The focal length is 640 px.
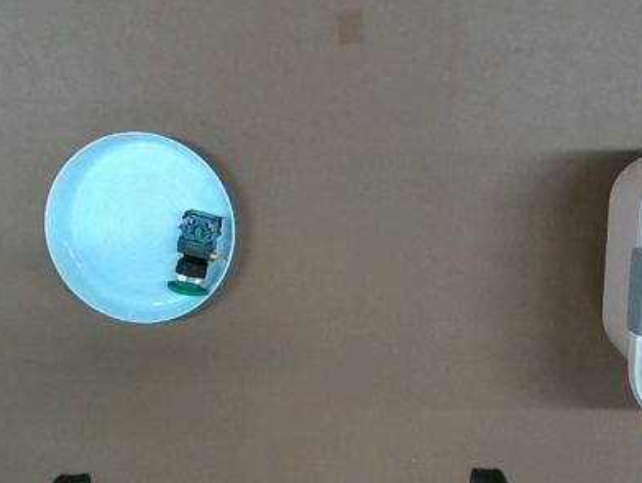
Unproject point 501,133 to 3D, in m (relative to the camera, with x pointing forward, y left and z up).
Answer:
(0.590, -0.168, 0.100)

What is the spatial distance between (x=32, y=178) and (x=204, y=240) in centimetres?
18.5

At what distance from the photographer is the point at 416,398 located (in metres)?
0.636

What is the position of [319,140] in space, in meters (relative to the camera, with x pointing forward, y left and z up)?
(0.599, 0.002, 0.095)

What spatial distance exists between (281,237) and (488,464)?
311 millimetres

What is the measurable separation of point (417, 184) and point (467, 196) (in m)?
0.048

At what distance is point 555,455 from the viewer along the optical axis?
638 mm

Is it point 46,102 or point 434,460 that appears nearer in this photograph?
point 46,102

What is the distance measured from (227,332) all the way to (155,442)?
0.143 m

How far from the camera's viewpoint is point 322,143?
60.0 cm

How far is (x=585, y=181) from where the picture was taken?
59.3cm

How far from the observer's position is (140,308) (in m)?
0.626

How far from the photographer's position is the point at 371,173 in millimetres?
602

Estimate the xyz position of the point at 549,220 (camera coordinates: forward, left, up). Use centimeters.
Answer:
(60.0, -21.6, 2.0)

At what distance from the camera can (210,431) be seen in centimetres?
65.3

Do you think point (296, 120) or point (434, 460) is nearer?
point (296, 120)

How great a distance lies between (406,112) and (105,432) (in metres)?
0.444

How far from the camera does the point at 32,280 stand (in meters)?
0.636

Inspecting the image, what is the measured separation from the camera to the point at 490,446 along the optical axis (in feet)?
2.101
